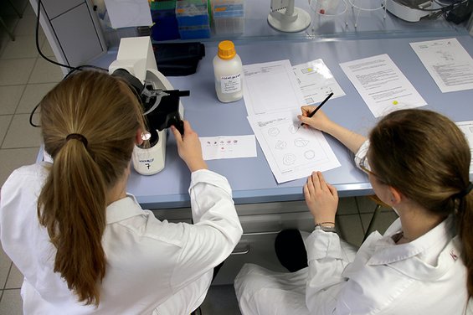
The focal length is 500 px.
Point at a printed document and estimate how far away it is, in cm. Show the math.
Pixel: (291, 147)
Edge pixels: (248, 118), (327, 169)
Span in pixels = √((327 − 248)² + (169 − 118)²) = 94 px
Physical span ≈ 26.2 cm
Distance = focal length × physical span / span in pixels = 500 × 26.2 / 94 = 139.4 cm
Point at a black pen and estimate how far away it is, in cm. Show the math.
Pixel: (319, 106)
Edge pixels: (300, 125), (332, 92)
Span in pixels = √((332 − 300)² + (125 − 92)²) = 46 px
Physical span ≈ 13.0 cm
Distance = focal length × physical span / span in pixels = 500 × 13.0 / 46 = 141.3 cm
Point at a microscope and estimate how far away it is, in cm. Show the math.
Pixel: (151, 100)
Edge pixels: (136, 37), (162, 167)
Span in pixels = √((162 − 136)² + (167 − 37)²) = 133 px
Physical span ≈ 34.9 cm
Distance = focal length × physical span / span in pixels = 500 × 34.9 / 133 = 131.2 cm
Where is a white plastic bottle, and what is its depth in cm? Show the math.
Pixel: (228, 73)
Edge pixels: (225, 40), (229, 101)
Span in pixels = √((229 − 225)² + (101 − 40)²) = 61 px
Physical span ≈ 17.5 cm
Distance = focal length × physical span / span in pixels = 500 × 17.5 / 61 = 143.4 cm
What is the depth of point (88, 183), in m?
0.967
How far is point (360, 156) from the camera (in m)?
1.321
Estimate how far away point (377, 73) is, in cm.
156.8
